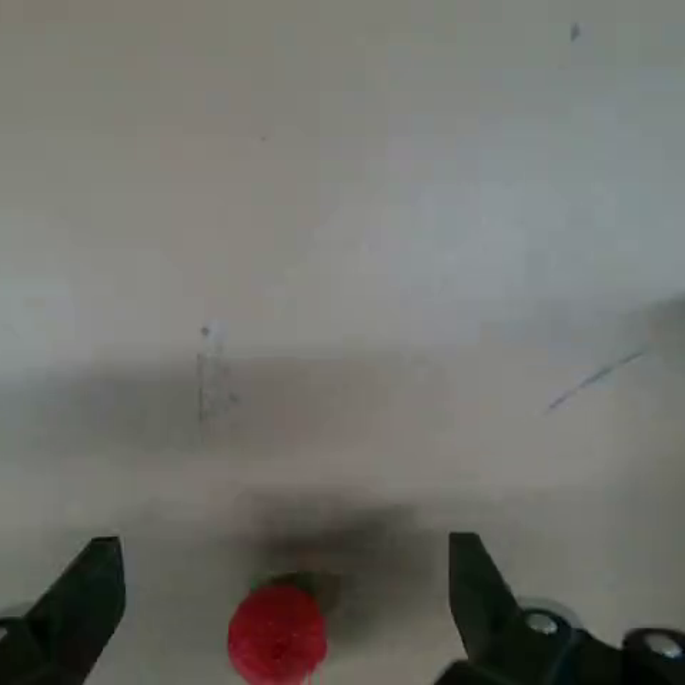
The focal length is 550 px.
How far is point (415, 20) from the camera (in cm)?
17.7
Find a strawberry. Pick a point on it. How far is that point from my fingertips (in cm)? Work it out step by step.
Where the fingertips would meet: pixel (291, 538), depth ≈ 15.6 cm
Strawberry: pixel (277, 628), depth ≈ 16.6 cm
Ahead = object depth - fingertip depth = 16.6 - 15.6 = 1.0 cm
Right of the fingertips ≈ -0.5 cm
Down from the fingertips ≈ 3.1 cm
Total distance = √(ahead² + right² + down²) = √(1.0² + (-0.5)² + 3.1²) = 3.3 cm
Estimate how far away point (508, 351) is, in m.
0.180
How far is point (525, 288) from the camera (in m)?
0.179
